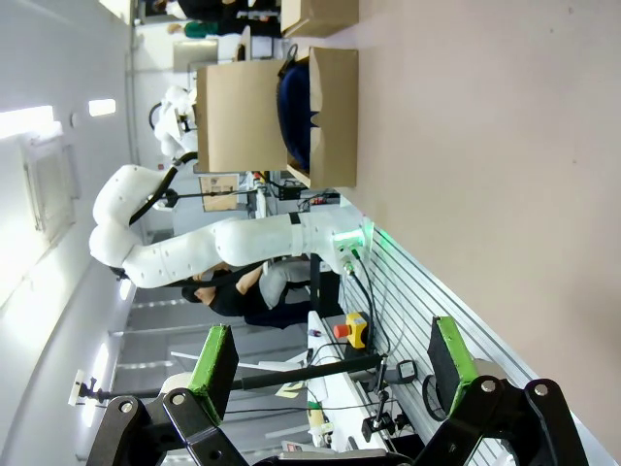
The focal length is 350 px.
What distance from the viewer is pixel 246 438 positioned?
262.2 centimetres

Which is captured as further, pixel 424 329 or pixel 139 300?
pixel 139 300

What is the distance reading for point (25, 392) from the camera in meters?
1.667

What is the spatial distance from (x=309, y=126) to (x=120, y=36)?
5268 mm

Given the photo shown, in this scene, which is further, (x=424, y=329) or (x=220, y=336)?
(x=424, y=329)

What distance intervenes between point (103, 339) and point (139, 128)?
3.442m

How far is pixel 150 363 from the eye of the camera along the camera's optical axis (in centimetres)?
352.3

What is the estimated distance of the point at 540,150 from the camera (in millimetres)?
236

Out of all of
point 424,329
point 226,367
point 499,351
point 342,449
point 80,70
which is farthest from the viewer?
point 80,70

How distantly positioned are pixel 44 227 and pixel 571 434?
304.4 cm

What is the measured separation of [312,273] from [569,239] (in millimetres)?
2385

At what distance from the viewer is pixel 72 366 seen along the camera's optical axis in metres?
2.445

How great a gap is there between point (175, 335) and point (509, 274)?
4300 mm

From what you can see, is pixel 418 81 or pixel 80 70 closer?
pixel 418 81

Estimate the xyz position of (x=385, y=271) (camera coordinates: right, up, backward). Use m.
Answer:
(0.183, -0.077, -0.848)

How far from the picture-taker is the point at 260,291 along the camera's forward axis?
118.22 inches

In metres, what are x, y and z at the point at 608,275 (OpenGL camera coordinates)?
(0.210, -0.025, -0.184)

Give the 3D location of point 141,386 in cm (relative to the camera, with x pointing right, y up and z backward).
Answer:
(-178.6, -155.1, -320.8)

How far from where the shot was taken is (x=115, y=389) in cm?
309.6

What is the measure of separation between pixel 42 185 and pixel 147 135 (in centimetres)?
327.2

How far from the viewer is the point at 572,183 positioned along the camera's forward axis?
0.210 meters

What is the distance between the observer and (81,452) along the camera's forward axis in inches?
83.85

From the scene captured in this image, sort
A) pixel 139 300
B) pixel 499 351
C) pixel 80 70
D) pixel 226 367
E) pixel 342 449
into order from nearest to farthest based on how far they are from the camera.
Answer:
pixel 226 367
pixel 499 351
pixel 342 449
pixel 80 70
pixel 139 300
